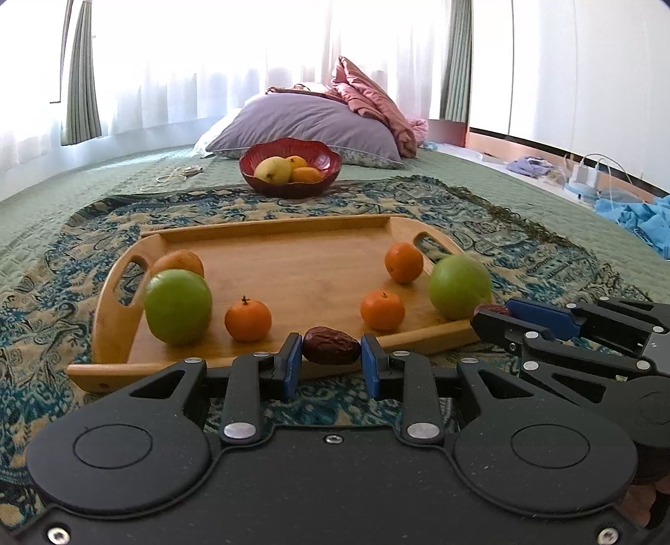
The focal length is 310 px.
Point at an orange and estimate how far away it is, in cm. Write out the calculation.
Location: (403, 260)
Opposite edges: (389, 248), (418, 276)
Size in the image = sqrt((418 - 389)^2 + (276 - 248)^2) = 40 px
True size: about 4.0 cm
Distance from the camera = focal length * true size / size in the image = 310 * 4.0 / 40 = 31.0 cm
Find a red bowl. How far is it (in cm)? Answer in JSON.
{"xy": [317, 154], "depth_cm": 68.2}
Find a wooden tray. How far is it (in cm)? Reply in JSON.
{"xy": [313, 269], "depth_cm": 32.9}
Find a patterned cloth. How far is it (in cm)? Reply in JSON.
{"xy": [75, 277], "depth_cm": 29.5}
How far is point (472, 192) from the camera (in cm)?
72.0
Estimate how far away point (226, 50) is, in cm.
128.8
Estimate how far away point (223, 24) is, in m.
1.202
